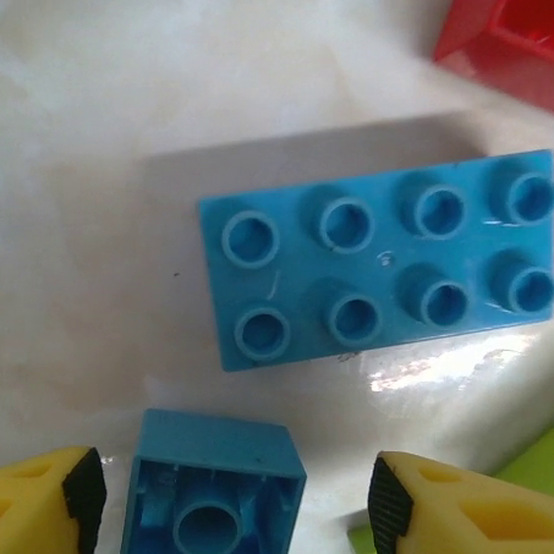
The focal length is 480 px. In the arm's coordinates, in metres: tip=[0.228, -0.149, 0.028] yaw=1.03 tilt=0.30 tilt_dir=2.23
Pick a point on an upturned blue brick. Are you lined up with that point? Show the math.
Upturned blue brick: at (212, 506)
Where the gripper would land: (235, 473)
Gap right in the image ≈ -0.005 m
Gap up in the image ≈ -0.004 m
Image right, in the arm's axes = (cos(yaw), sin(yaw)) = (cos(1.03), sin(1.03)) = (0.515, 0.857)
Image up, in the arm's axes = (-sin(yaw), cos(yaw)) = (-0.857, 0.515)
Move = gap right * image right + gap up * image up = -0.005 * (0.515, 0.857) + (-0.004) * (-0.857, 0.515) = (0.001, -0.006) m
Goal = tip + move = (0.228, -0.149) + (0.001, -0.006) = (0.229, -0.155) m
Distance to move = sqrt(0.001^2 + (-0.006)^2) = 0.006 m
Lined up (within 0.02 m)? 0.006 < 0.02, so yes
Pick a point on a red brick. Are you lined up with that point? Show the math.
Red brick: at (539, 55)
Where the gripper would land: (235, 473)
Gap right in the image ≈ 0.049 m
Gap up in the image ≈ 0.076 m
Image right, in the arm's axes = (cos(yaw), sin(yaw)) = (cos(1.03), sin(1.03)) = (0.515, 0.857)
Image up, in the arm's axes = (-sin(yaw), cos(yaw)) = (-0.857, 0.515)
Move = gap right * image right + gap up * image up = 0.049 * (0.515, 0.857) + 0.076 * (-0.857, 0.515) = (-0.040, 0.081) m
Goal = tip + move = (0.228, -0.149) + (-0.040, 0.081) = (0.188, -0.068) m
Distance to move = sqrt((-0.040)^2 + 0.081^2) = 0.090 m
Lined up (within 0.02 m)? 0.090 >= 0.02, so no
